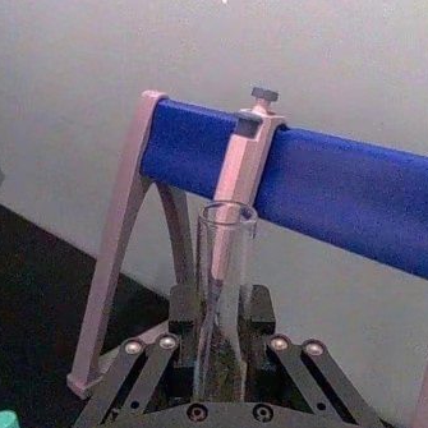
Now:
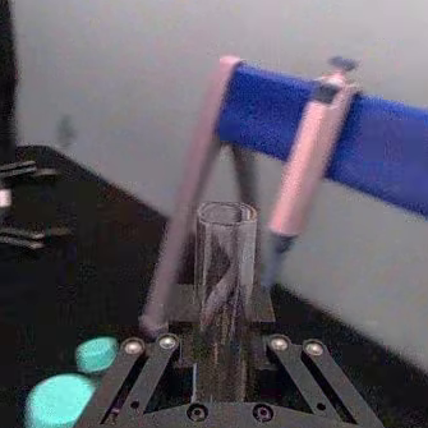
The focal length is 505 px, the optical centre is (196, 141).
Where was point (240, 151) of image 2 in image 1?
[166, 190]
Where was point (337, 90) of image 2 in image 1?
[260, 121]
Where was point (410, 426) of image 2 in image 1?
out of view
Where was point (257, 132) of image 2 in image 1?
[183, 169]
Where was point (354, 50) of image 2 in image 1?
[278, 82]
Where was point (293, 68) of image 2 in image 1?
[218, 102]
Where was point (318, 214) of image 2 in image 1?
[250, 252]
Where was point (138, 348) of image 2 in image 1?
on the gripper
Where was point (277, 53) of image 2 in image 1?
[202, 87]
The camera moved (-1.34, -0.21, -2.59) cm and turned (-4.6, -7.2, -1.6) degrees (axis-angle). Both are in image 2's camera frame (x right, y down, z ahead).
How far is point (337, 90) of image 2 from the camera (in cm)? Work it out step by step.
In image 1: (260, 121)
Lens distortion: small
With the camera's turn undone = (260, 121) rotated by (4.6, 7.2, 1.6) degrees = (328, 82)
Disparity in x = 328 - 337 = -9 px, too small to triangulate
Estimated depth: about 35.3 cm
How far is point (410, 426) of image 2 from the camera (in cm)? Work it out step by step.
In image 1: out of view, so can't triangulate
Estimated depth: about 41.5 cm
